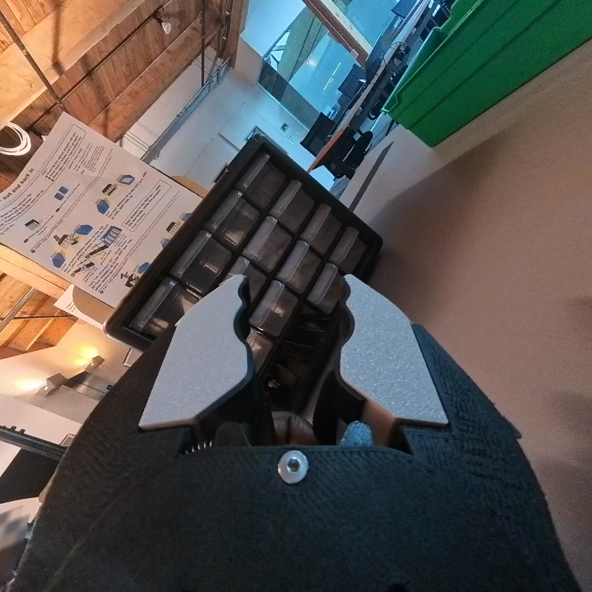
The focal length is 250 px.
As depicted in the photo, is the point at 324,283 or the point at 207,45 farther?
the point at 207,45

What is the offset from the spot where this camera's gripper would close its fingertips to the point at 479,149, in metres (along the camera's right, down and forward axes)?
(0.214, -0.161, 0.145)

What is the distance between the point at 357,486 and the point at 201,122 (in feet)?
19.20

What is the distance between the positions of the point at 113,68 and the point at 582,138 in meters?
4.90

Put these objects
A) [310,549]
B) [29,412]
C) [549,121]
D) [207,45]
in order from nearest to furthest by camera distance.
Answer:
[310,549]
[549,121]
[29,412]
[207,45]

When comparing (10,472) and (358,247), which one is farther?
(10,472)

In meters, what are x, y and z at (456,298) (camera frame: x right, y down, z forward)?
(0.126, 0.002, 0.195)

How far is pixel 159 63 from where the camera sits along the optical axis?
12.496 ft

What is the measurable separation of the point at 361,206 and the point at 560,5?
0.34 meters

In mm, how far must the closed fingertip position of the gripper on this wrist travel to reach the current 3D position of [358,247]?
216

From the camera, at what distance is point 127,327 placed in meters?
0.22

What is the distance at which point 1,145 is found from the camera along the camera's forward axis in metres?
2.34

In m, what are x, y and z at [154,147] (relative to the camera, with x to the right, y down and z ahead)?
(-2.318, -2.439, 4.081)

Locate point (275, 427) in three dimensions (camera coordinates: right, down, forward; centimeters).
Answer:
(-1.5, 9.5, 17.9)

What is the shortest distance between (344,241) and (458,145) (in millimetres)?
205

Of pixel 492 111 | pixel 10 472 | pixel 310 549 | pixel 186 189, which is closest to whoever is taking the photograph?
pixel 310 549

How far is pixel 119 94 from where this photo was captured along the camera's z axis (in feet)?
11.78

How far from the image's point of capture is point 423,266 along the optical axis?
251mm

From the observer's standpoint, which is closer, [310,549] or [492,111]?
[310,549]

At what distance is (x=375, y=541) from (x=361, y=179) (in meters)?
0.75

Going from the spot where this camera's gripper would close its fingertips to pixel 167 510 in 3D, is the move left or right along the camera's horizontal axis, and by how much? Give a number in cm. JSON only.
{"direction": "left", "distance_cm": 2.2}

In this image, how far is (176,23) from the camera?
12.136ft

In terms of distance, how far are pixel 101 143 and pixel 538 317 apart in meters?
0.72

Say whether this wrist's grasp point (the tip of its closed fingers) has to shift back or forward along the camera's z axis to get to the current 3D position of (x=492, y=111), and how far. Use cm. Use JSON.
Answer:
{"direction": "forward", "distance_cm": 17.0}

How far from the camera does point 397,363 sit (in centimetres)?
7.6

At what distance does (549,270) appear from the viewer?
0.492 feet

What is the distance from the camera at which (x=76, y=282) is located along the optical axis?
0.47m
